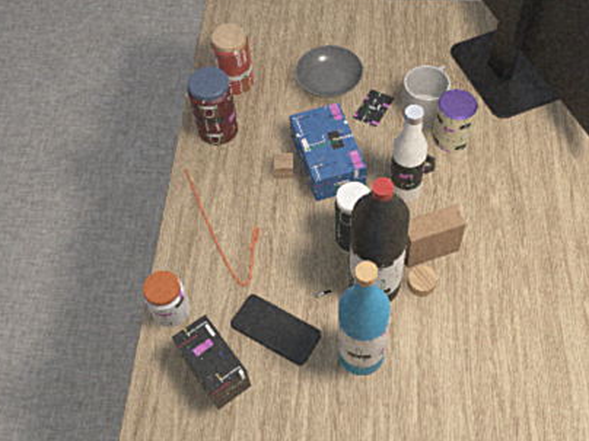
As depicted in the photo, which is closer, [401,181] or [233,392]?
[233,392]

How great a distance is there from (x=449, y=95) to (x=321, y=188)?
29.8 cm

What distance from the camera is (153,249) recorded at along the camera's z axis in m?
2.16

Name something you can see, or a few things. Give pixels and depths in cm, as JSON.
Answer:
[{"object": "cylinder", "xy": [422, 281], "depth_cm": 130.4}, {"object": "card", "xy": [373, 108], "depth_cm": 153.4}, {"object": "bottle", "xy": [363, 323], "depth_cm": 108.3}, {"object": "jar", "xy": [213, 105], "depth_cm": 139.5}]

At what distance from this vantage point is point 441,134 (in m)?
1.44

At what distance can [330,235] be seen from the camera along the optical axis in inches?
54.68

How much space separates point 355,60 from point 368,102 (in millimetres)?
102

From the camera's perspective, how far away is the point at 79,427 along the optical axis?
1915 mm

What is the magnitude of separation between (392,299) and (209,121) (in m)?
0.48

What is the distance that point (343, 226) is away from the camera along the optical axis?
1.29 metres

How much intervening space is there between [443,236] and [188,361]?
1.536 ft

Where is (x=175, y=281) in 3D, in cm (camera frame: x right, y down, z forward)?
(-19.2, 9.9, 124.8)

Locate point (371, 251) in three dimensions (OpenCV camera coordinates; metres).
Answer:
(0.116, 0.046, 1.145)

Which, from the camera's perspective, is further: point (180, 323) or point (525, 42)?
point (525, 42)

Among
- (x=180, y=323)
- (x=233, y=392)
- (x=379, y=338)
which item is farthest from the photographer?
(x=180, y=323)

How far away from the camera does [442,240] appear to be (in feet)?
4.26

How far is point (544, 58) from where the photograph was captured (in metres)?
1.40

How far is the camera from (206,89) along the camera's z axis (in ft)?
4.55
